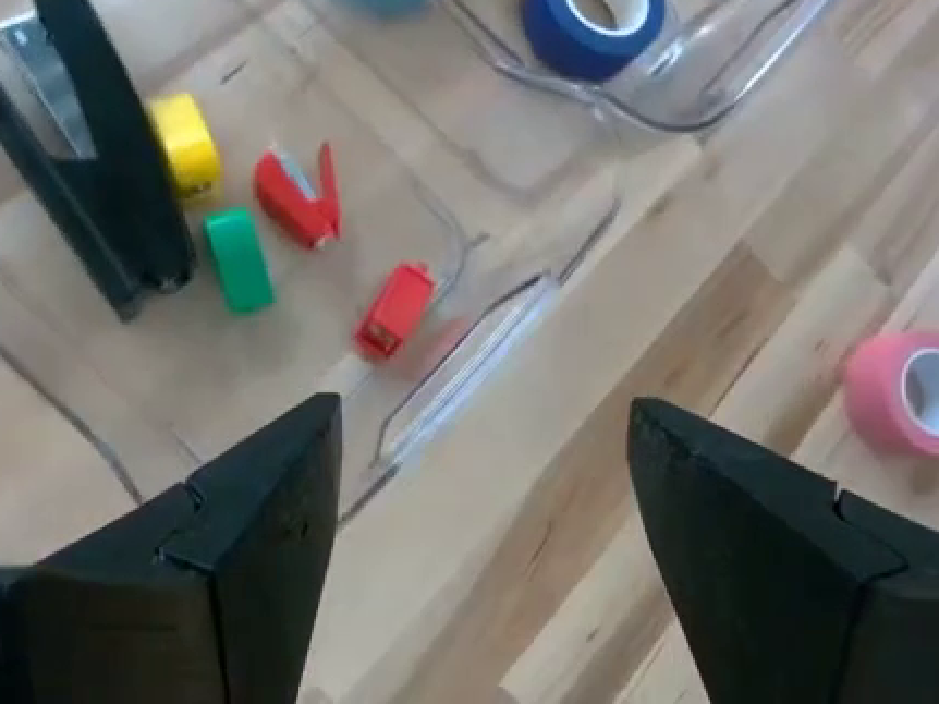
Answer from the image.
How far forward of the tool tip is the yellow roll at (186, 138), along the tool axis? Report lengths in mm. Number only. 171
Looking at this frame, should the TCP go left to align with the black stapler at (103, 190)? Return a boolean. true
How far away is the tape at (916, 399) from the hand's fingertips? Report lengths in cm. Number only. 35.1
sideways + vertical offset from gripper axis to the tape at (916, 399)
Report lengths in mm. 242 to the right, 108 down
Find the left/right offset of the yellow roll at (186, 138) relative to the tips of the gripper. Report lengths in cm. 9.9 to the left
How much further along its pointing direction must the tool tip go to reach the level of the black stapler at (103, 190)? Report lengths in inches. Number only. 5.8
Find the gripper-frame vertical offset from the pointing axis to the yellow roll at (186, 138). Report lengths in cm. 2.9 up
